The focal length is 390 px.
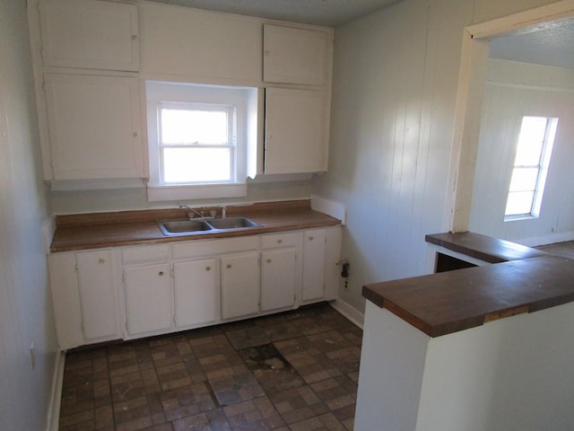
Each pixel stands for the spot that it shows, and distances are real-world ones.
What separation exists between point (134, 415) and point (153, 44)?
2.49 metres

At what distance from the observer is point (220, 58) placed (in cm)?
310

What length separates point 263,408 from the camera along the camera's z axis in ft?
7.66

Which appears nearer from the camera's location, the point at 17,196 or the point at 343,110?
the point at 17,196

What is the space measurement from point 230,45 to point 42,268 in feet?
6.86

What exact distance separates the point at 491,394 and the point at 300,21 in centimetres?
300

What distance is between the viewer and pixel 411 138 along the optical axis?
2699mm

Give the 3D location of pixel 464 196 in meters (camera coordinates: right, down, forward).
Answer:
(1.07, -0.12, 2.37)

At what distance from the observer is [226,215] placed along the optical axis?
11.8ft

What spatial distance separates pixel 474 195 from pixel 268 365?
3016 mm

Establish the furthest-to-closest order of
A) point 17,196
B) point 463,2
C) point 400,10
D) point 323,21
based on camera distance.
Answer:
point 323,21
point 400,10
point 463,2
point 17,196

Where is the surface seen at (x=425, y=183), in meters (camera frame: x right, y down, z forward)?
(0.92, -0.21, 2.60)

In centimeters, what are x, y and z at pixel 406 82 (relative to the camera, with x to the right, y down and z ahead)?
(83, -92, 270)

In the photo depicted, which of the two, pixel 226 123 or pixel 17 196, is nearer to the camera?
pixel 17 196

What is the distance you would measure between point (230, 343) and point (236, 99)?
209 centimetres

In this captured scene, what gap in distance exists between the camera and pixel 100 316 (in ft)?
9.21

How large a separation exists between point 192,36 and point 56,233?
5.88ft

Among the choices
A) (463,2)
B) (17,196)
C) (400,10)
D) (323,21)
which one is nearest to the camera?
(17,196)

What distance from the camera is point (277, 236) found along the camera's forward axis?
331 centimetres

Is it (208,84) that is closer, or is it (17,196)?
(17,196)

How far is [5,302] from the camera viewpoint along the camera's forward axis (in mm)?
1389

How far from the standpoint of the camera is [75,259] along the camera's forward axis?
2.67 m

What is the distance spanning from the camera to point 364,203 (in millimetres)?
3227
